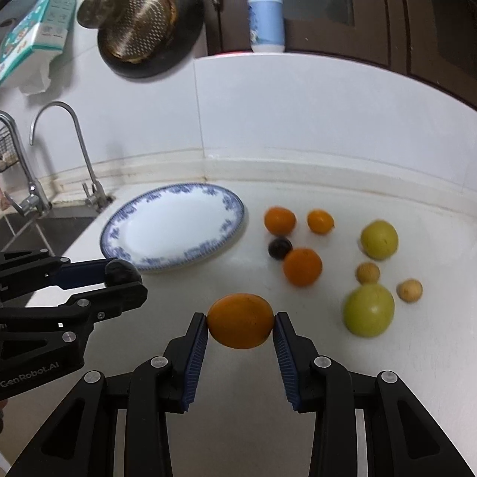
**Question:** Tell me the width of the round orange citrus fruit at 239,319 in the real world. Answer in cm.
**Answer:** 3.2 cm.

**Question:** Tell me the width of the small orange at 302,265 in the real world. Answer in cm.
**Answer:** 3.8 cm.

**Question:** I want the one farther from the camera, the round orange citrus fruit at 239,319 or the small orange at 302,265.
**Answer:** The small orange.

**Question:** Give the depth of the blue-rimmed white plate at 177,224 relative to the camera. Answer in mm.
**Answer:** 316 mm.

